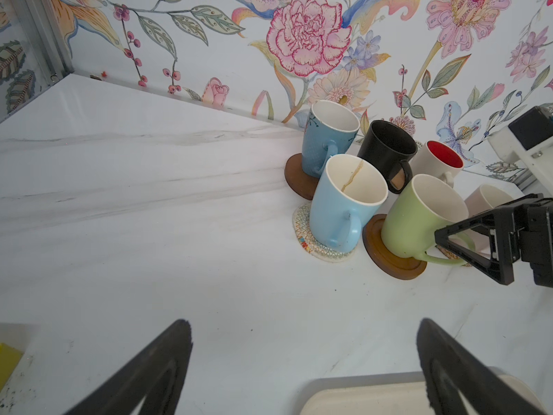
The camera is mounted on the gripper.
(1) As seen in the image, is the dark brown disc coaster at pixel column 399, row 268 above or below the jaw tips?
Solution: Above.
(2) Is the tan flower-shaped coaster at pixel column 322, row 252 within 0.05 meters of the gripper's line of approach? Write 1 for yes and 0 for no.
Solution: 0
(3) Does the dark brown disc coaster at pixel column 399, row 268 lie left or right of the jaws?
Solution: Right.
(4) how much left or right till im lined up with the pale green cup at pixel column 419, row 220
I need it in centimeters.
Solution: Right: 14.7 centimeters.
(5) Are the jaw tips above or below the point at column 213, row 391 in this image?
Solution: Above.
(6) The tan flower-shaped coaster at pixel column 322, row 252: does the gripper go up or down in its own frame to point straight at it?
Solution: Down.
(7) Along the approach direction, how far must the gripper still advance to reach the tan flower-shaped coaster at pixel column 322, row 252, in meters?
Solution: Roughly 0.200 meters.
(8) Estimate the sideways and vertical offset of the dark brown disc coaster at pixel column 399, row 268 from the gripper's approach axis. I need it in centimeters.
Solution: Right: 14.1 centimeters, down: 15.2 centimeters.
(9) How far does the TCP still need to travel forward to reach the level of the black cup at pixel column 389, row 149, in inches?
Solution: Roughly 11.6 inches.
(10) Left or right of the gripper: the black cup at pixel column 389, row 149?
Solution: Right.
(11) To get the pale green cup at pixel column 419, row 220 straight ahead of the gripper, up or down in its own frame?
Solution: Down.
